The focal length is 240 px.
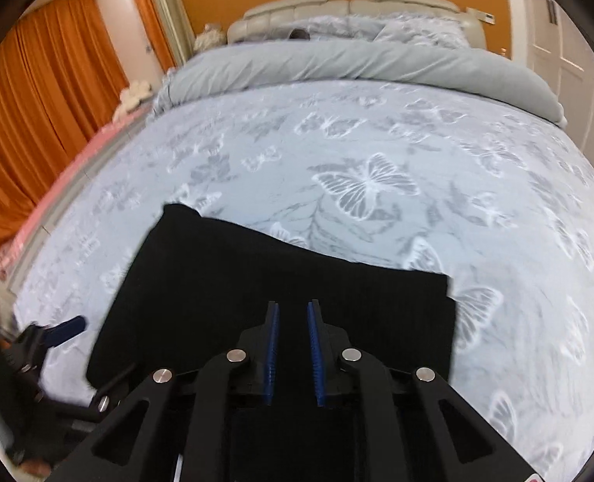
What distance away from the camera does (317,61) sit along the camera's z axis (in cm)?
66.7

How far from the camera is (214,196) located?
1.159 feet

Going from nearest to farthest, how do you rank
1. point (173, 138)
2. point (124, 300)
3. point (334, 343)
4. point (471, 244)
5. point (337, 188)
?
point (334, 343) < point (124, 300) < point (471, 244) < point (337, 188) < point (173, 138)

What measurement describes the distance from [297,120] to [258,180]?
21.8 centimetres

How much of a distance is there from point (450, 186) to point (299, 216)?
20.9cm

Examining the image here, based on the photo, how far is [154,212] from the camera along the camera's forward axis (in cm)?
37.1

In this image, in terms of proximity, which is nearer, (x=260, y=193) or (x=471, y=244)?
(x=471, y=244)

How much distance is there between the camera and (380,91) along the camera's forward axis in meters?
0.552

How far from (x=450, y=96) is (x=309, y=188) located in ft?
1.920

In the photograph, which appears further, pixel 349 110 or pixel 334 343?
pixel 349 110

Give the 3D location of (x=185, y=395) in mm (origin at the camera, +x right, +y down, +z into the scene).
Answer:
(-35, 49, 59)

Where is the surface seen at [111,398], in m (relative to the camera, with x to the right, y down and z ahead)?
(-0.131, 0.109, 0.103)

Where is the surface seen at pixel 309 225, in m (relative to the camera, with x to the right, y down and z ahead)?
(0.014, -0.018, 0.275)

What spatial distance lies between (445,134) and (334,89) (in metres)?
0.381

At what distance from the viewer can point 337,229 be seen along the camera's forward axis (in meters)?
0.262

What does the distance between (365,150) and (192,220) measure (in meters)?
0.276

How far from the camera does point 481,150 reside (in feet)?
1.038

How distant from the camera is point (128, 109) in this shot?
1558 mm

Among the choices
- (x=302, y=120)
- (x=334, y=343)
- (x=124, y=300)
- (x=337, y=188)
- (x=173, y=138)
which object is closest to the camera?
(x=334, y=343)

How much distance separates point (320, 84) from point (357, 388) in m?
0.827

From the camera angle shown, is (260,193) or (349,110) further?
(349,110)

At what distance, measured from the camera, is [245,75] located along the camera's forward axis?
2.555 feet

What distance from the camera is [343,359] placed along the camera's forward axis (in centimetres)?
7.2
